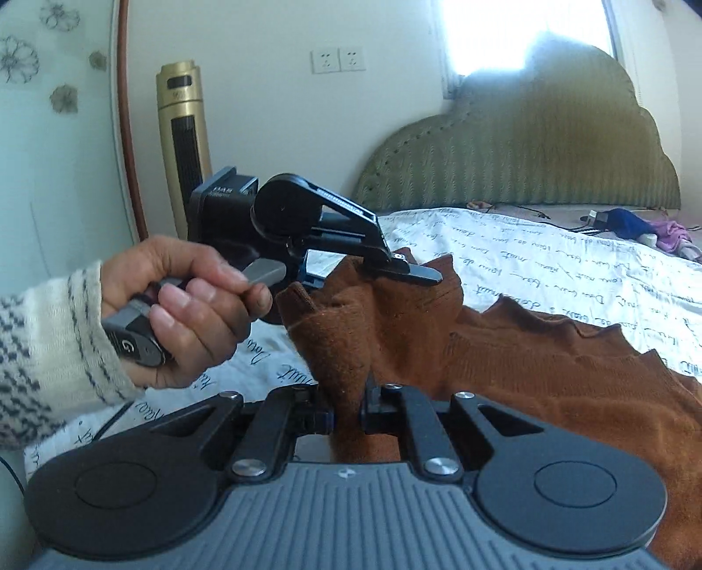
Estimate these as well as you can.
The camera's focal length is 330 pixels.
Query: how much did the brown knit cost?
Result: Can't tell its price from a photo.
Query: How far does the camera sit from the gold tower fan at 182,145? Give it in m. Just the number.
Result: 0.716
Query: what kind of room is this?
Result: a bedroom
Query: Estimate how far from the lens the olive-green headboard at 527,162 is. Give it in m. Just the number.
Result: 1.022
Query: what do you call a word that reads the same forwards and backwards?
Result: It's called a palindrome, like "level".
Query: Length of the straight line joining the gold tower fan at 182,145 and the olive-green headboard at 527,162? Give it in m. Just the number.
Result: 1.146
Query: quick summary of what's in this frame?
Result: A hand holds a black handheld gripper by a rust-brown knitted garment on a bed, with black gripper jaws in the foreground and an olive-green headboard behind.
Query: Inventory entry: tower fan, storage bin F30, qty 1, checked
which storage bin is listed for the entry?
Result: bin F30
